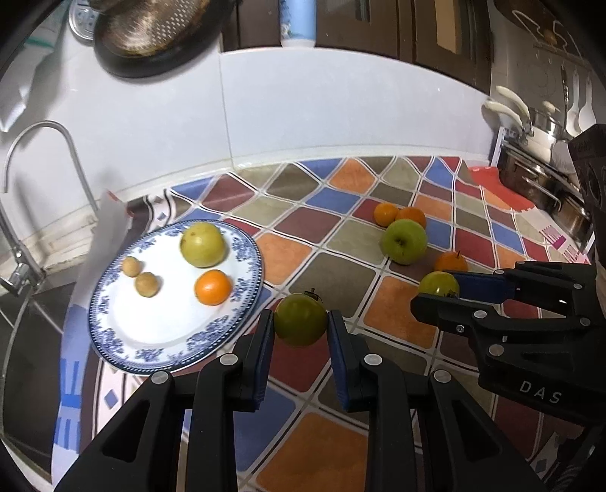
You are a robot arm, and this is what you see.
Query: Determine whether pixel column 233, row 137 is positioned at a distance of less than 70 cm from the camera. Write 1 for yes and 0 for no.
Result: 1
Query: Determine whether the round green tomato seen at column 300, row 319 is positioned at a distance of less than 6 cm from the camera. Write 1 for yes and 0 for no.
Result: 0
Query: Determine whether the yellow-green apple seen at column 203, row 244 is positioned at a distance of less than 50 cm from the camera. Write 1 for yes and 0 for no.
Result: 1
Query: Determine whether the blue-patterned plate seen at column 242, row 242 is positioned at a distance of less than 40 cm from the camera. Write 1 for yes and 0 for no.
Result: 1
